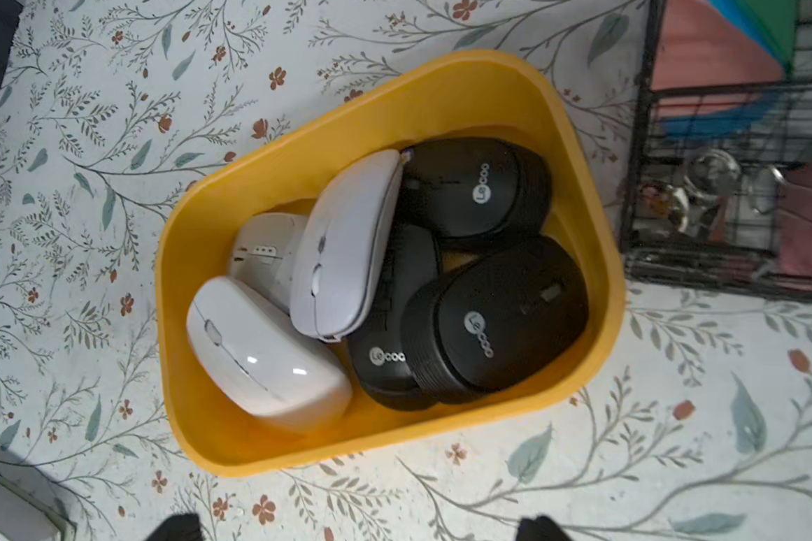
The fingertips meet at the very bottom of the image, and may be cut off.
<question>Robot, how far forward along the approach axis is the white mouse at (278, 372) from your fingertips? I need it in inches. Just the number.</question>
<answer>5.9</answer>
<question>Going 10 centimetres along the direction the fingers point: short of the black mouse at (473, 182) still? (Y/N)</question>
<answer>Y</answer>
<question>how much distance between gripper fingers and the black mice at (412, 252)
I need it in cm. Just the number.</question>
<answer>17.3</answer>
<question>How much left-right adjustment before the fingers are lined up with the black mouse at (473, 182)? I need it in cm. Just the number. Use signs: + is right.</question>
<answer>5.8</answer>
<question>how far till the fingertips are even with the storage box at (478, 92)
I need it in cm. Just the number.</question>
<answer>20.0</answer>
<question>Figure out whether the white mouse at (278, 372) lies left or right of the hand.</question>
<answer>left</answer>
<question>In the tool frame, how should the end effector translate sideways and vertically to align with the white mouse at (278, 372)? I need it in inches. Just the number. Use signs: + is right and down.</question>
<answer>-1.9, 3.0</answer>
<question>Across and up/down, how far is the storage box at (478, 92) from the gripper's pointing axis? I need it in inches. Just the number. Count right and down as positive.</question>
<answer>2.3, -2.2</answer>
